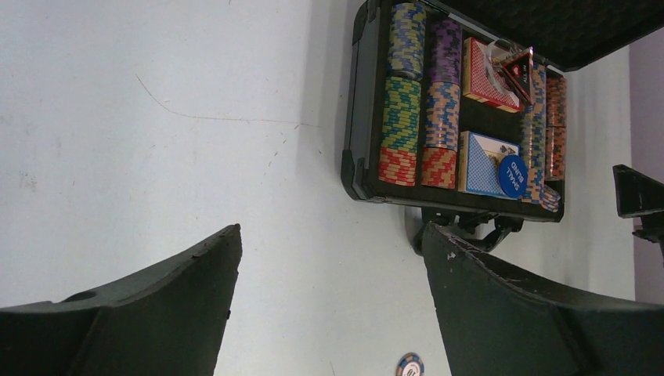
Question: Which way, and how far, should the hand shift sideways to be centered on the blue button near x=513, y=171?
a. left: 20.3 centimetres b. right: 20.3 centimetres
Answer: b

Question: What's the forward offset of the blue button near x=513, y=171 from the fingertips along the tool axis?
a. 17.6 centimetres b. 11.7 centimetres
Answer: a

